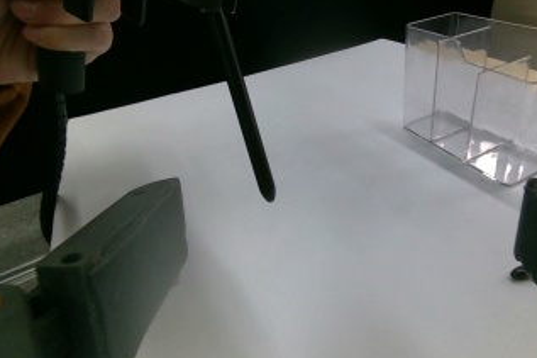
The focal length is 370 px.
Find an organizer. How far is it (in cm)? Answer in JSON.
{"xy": [493, 72], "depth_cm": 25.3}
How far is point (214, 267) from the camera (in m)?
0.244
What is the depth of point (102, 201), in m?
0.317
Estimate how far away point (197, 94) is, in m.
0.504
